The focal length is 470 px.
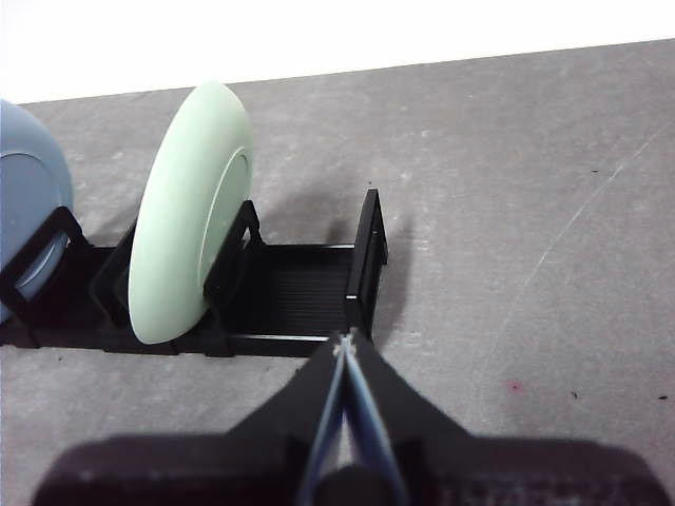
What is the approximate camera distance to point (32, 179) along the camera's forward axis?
0.415 m

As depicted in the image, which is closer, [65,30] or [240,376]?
[240,376]

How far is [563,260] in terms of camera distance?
39.9 centimetres

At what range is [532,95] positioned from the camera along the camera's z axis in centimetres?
59.6

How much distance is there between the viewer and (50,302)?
450mm

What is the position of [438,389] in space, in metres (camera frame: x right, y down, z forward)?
(0.065, 0.098, 0.337)

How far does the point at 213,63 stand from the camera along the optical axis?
30.35 inches

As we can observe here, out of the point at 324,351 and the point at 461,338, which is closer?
the point at 324,351

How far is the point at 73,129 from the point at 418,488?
0.851 m

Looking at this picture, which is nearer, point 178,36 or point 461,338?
point 461,338

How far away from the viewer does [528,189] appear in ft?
1.545

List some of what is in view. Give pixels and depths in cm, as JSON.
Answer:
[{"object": "green plate", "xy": [189, 210], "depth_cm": 28.0}]

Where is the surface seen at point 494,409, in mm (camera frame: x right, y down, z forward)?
(99, 106, 320)

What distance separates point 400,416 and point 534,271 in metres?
0.345

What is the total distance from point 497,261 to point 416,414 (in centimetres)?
34.7

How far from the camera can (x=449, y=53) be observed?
705 mm

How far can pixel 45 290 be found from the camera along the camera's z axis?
45.0cm

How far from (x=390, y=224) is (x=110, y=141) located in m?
0.471
